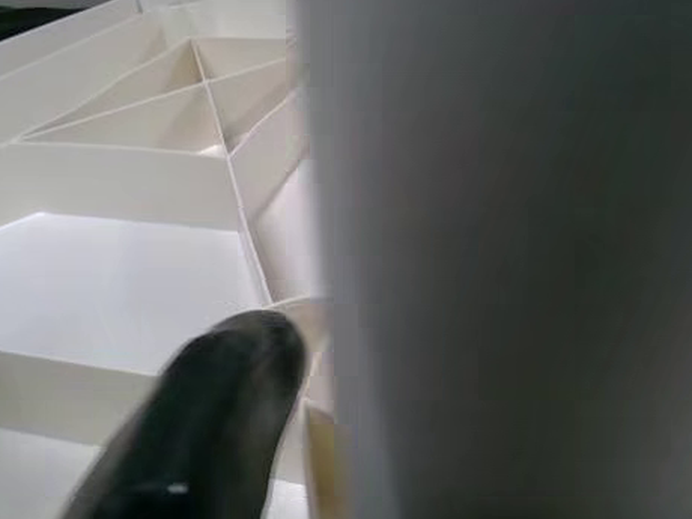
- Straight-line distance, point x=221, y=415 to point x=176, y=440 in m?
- 0.006 m.
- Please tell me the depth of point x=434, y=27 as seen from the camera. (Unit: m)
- 0.048 m.
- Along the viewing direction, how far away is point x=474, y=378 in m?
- 0.059 m.
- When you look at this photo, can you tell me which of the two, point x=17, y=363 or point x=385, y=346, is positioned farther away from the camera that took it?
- Point x=17, y=363.
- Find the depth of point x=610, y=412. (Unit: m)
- 0.057 m.
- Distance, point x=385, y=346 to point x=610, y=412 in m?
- 0.023 m.
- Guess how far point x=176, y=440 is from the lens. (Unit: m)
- 0.065 m.
